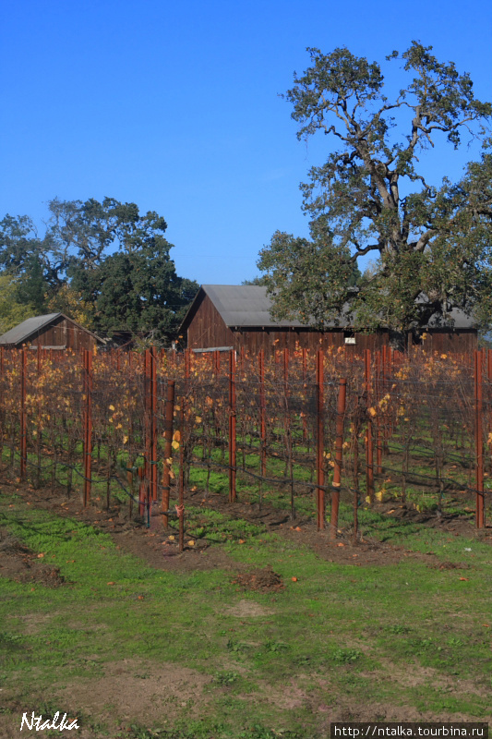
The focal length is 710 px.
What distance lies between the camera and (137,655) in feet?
16.5

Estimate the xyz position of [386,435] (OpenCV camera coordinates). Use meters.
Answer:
(2.63, 1.24, 13.23)

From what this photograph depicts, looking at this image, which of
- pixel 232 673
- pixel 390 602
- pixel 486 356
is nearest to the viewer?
pixel 232 673

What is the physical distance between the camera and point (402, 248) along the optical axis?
27750 mm

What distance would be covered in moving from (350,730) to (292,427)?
23.9 ft

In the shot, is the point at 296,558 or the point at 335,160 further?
the point at 335,160

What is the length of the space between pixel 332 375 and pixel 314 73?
2135 cm

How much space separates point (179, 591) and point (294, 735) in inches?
112

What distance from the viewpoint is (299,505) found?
10.3 meters

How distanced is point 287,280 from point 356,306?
3.10 meters

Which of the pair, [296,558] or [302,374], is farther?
[302,374]

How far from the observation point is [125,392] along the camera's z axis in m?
11.1

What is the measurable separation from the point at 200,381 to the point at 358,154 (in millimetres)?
20645

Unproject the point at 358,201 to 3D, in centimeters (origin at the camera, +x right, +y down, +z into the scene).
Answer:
(464, -691, 2912)

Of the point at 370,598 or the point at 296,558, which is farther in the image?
the point at 296,558

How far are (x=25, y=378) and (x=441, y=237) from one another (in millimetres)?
17922

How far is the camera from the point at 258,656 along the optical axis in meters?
4.98

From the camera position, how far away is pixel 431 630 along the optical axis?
17.8 feet

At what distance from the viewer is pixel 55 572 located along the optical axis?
23.0ft

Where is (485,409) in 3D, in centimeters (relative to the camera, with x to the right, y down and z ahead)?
(334, 56, 988)

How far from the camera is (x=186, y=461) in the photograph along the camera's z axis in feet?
37.2

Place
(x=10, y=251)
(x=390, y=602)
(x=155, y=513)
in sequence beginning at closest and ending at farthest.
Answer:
(x=390, y=602) → (x=155, y=513) → (x=10, y=251)

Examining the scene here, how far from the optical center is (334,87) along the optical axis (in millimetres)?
29328
